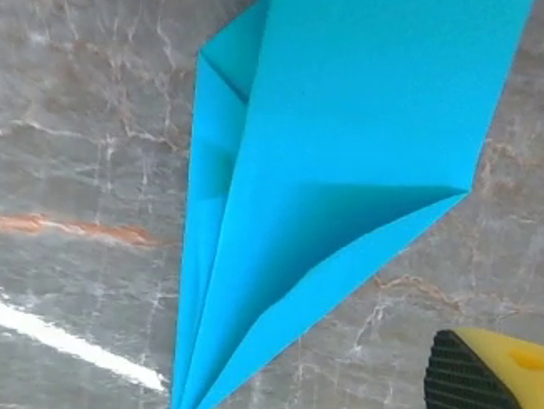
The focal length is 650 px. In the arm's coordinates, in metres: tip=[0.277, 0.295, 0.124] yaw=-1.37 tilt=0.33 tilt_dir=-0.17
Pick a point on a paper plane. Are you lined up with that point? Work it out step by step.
Paper plane: pixel (349, 92)
Spot straight below the gripper: (155, 168)
Offset right in the image ≈ 0.049 m
Offset up in the image ≈ 0.027 m
Image right, in the arm's axes = (cos(yaw), sin(yaw)) = (cos(-1.37), sin(-1.37)) = (0.199, -0.980)
Image up, in the arm's axes = (-sin(yaw), cos(yaw)) = (0.980, 0.199)
Move = offset right × image right + offset up × image up = 0.049 × (0.199, -0.980) + 0.027 × (0.980, 0.199) = (0.036, -0.043) m
Goal = tip + move = (0.277, 0.295) + (0.036, -0.043) = (0.313, 0.252) m
Length of the move = √(0.036² + (-0.043)²) = 0.056 m
Lined up (within 0.02 m)? 0.056 ≥ 0.02, so no
